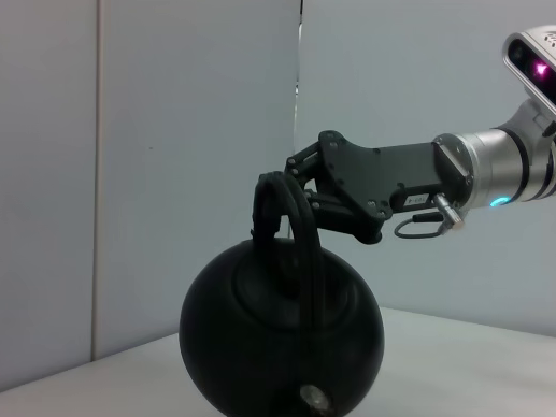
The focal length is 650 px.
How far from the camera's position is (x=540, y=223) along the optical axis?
0.843m

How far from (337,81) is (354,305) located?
0.624 m

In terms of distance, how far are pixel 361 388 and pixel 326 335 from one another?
41 millimetres

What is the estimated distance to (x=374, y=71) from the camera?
3.019 ft

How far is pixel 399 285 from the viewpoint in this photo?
934 mm

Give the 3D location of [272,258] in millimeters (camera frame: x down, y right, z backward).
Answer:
(29, -3, -381)

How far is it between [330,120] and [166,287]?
369 millimetres

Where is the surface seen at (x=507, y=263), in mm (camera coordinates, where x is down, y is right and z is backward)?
(72, 298, -866)

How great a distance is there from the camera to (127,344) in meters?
0.684

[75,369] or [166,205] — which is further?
[166,205]

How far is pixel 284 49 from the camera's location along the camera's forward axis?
0.924 m

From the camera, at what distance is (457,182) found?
0.447m

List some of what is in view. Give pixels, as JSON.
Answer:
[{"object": "tall black arched handle", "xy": [291, 214]}]

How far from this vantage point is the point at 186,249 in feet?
2.497

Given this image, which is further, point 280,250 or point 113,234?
point 113,234

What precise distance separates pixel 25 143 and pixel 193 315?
0.864 ft

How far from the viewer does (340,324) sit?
0.358 meters

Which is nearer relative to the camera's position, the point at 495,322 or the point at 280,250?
the point at 280,250
